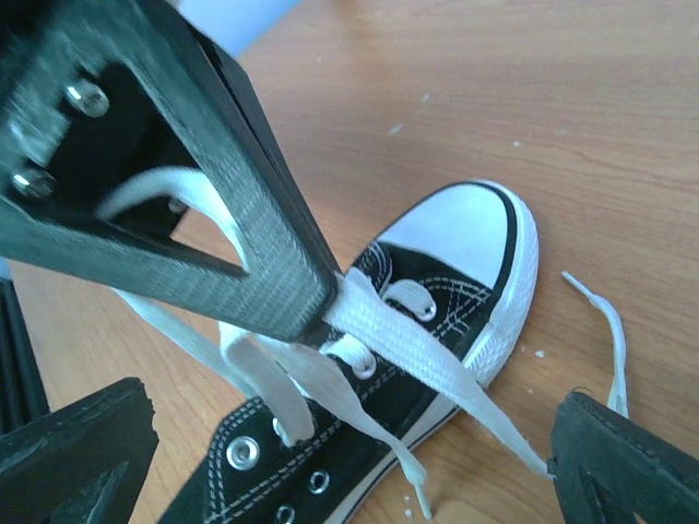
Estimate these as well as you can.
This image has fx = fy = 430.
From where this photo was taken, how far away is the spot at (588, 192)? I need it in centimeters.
approximately 21.8 cm

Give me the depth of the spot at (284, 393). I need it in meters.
approximately 0.107 m

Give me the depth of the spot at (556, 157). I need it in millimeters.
approximately 242 mm

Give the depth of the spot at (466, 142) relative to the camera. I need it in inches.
approximately 11.2 in

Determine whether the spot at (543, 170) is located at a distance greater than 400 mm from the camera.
no

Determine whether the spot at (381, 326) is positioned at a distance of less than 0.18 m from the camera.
yes

